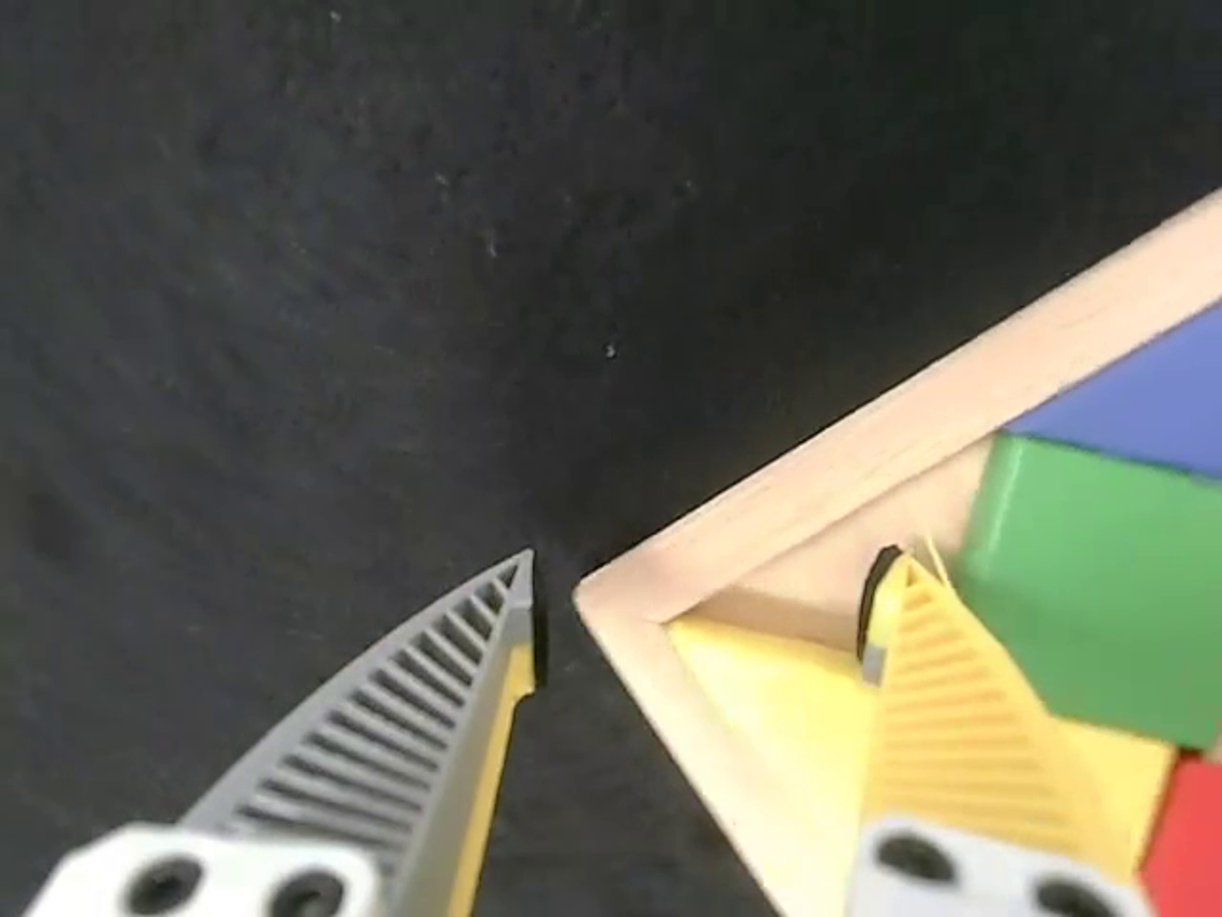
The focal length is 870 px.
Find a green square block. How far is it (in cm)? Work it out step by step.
Pixel: (1089, 568)
Endpoints: (1072, 715), (1130, 462)
Span in pixels = √((1130 − 1072)² + (715 − 462)²) = 260 px
True span ≈ 3.5 cm
Distance = focal length × true span ÷ span in pixels = 870 × 3.5 ÷ 260 = 11.7 cm
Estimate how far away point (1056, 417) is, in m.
0.12
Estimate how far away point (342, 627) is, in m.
0.14
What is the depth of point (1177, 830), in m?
0.12
